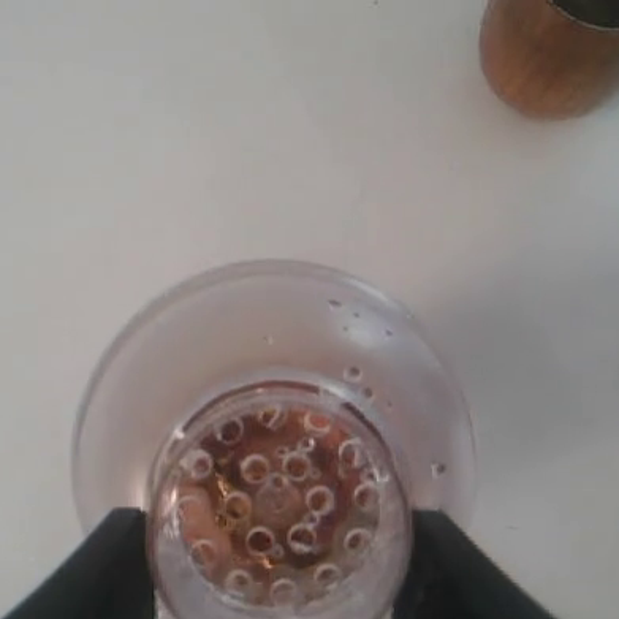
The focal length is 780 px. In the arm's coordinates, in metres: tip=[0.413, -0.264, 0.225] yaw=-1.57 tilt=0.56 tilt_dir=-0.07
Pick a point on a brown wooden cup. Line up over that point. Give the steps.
Brown wooden cup: pixel (556, 56)
Going straight down, the gripper lands at: (274, 553)
Error right in the image: about 0.131 m
Error up in the image: about 0.197 m
Image right, in the arm's axes = (cos(yaw), sin(yaw)) = (cos(-1.57), sin(-1.57)) = (0.001, -1.000)
Image up, in the arm's axes = (-sin(yaw), cos(yaw)) = (1.000, 0.001)
Move = error right * image right + error up * image up = 0.131 * (0.001, -1.000) + 0.197 * (1.000, 0.001) = (0.197, -0.131) m
New position = tip + move = (0.413, -0.264) + (0.197, -0.131) = (0.610, -0.395) m
Distance to move = sqrt(0.197^2 + (-0.131)^2) = 0.237 m
Lined up before the move (within 0.02 m)? 0.237 >= 0.02, so no
